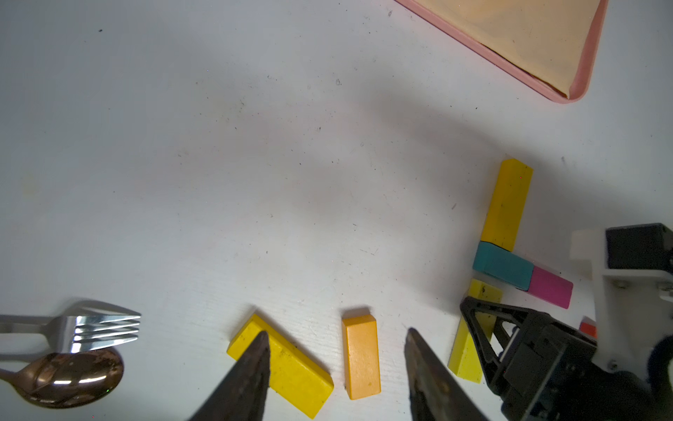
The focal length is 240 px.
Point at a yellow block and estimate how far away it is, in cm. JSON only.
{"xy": [508, 200], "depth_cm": 24.8}
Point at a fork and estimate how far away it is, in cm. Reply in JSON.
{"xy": [75, 334], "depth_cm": 16.7}
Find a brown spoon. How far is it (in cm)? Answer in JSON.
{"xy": [64, 380], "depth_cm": 16.6}
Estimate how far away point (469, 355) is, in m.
0.23
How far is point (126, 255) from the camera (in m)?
0.18
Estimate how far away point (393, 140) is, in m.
0.24
